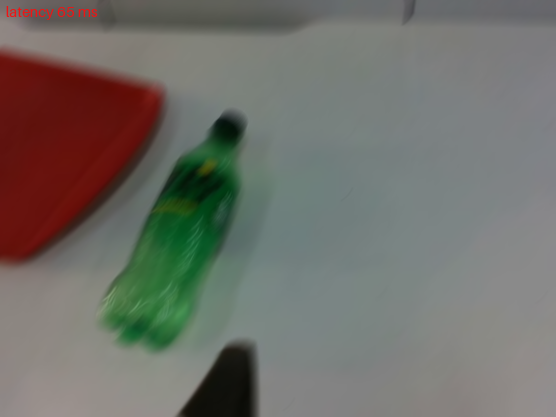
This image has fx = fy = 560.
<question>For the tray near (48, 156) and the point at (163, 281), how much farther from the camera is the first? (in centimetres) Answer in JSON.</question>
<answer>{"value_cm": 16.6}</answer>
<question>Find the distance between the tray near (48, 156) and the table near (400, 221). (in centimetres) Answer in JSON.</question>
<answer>{"value_cm": 35.6}</answer>
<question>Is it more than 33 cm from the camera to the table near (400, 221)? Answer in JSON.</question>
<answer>{"value": true}</answer>
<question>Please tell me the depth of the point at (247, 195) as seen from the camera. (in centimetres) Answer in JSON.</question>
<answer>{"value_cm": 53.7}</answer>
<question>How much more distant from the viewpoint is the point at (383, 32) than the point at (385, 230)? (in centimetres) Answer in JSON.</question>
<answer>{"value_cm": 21.8}</answer>
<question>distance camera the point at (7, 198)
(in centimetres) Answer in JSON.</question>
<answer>{"value_cm": 54.1}</answer>
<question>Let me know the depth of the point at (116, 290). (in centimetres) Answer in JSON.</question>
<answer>{"value_cm": 41.1}</answer>
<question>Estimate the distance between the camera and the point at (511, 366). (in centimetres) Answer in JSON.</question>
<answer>{"value_cm": 40.7}</answer>
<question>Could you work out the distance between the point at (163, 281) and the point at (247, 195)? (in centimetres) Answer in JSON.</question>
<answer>{"value_cm": 15.1}</answer>
